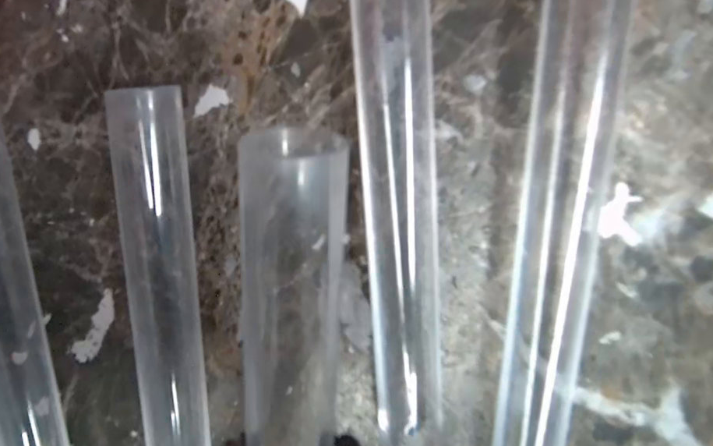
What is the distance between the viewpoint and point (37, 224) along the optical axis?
11.2 cm

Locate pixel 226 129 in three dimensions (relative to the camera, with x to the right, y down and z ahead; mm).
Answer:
(-29, -19, 109)

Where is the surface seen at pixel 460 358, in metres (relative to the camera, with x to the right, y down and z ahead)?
(0.022, 0.028, 0.128)

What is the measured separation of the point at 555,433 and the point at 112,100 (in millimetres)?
123

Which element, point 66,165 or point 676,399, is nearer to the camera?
point 66,165

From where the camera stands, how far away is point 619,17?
0.357 feet

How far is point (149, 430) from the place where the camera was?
127mm

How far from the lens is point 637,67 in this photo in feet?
0.372

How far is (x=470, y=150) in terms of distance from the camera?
11.5cm

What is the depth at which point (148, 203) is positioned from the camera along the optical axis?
0.112m

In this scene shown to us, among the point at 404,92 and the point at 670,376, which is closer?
the point at 404,92

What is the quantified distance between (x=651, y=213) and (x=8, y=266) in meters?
0.142

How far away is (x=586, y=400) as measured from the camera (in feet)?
0.436

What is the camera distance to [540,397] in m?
0.131

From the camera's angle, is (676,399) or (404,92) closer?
(404,92)

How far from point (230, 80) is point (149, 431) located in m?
0.082

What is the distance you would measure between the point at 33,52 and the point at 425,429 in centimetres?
11.9
